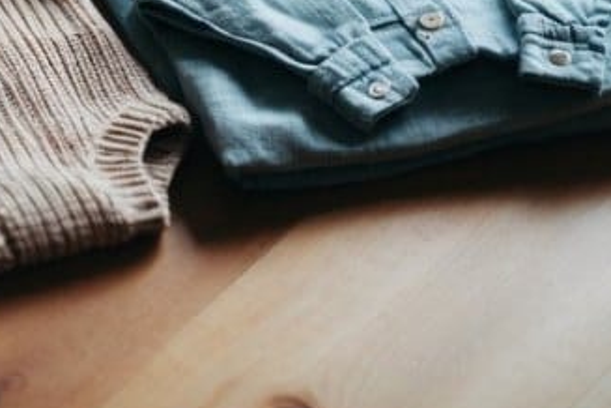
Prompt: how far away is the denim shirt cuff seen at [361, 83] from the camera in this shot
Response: That's 1.32 m.

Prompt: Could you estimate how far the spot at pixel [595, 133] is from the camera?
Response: It's about 1.34 m away.

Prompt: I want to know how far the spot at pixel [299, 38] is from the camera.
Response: Maybe 1.35 m.

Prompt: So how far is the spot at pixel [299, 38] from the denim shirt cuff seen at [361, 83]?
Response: Best guess: 0.04 m.

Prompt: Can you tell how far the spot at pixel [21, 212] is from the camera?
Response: The depth is 1.28 m.

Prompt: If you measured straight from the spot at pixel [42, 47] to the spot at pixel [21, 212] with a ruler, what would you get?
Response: I'd say 0.11 m.

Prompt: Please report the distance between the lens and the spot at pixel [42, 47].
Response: 1.37 m from the camera.

